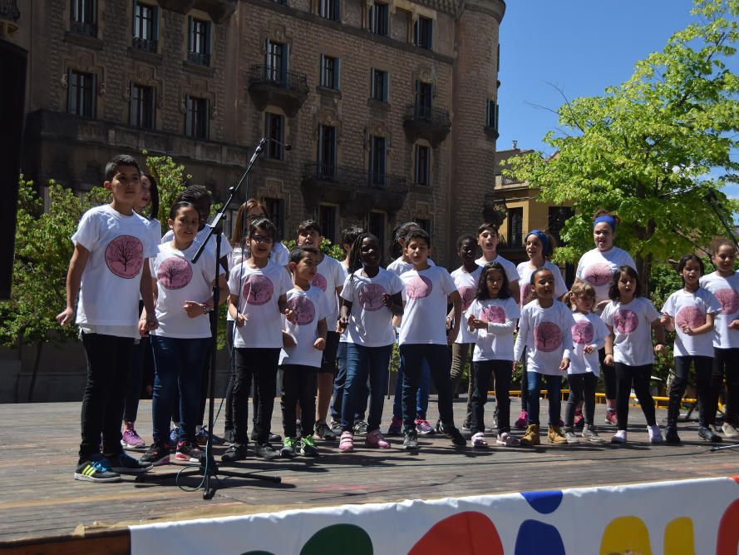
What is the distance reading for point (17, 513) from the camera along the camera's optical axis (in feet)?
15.1

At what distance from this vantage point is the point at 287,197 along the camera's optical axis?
126 feet

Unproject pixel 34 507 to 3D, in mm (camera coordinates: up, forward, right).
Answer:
(-1139, 4812, -1663)

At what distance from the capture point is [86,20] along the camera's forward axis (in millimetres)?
32750

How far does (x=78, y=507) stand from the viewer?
4.79m

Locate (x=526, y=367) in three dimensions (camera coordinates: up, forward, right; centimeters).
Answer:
(-82, 883, 144)

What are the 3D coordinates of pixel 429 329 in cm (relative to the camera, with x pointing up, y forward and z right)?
(-44, 826, 51)

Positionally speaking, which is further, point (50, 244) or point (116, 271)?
point (50, 244)

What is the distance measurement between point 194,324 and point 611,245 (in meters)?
5.03

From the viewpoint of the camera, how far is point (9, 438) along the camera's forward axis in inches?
325

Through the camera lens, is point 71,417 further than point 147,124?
No

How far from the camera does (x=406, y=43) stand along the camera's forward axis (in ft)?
139

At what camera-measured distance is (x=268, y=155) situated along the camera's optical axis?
37339mm

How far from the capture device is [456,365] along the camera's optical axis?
9.91 m

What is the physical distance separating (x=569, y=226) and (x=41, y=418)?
22.9 metres

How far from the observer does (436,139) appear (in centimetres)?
4361

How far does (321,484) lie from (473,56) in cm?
4076

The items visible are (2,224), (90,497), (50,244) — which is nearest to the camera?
(2,224)

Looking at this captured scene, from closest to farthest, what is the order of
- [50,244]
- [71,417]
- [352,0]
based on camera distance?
[71,417] → [50,244] → [352,0]

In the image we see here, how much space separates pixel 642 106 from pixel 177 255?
25540 millimetres

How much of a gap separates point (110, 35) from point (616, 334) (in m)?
27.8

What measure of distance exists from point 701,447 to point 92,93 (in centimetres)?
2800

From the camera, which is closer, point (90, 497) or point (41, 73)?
point (90, 497)
